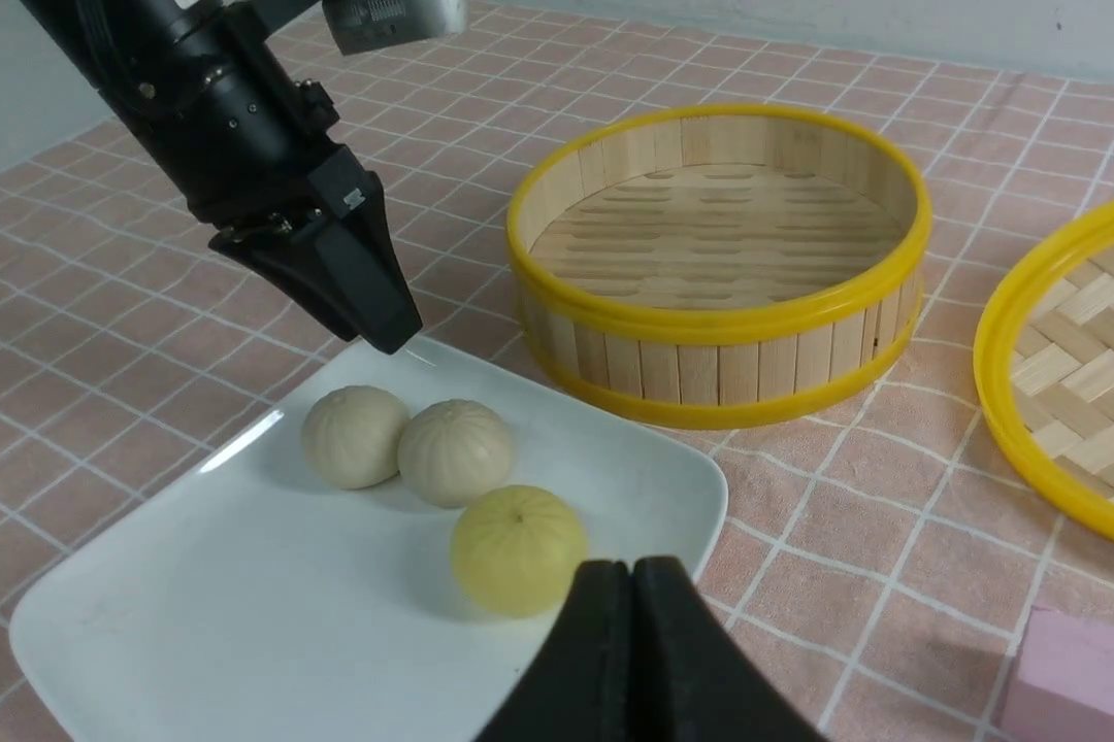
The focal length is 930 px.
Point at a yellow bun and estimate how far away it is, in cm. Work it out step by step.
Location: (519, 546)
Endpoints: (482, 609), (549, 492)
Apparent size = sqrt((549 - 482)**2 + (609 - 492)**2) = 135 px
True size ~ 5.4 cm
Depth = focal length * true size / apparent size = 930 * 5.4 / 135 = 37.2 cm
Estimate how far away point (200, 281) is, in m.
0.600
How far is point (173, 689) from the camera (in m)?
0.378
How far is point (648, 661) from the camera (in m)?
0.094
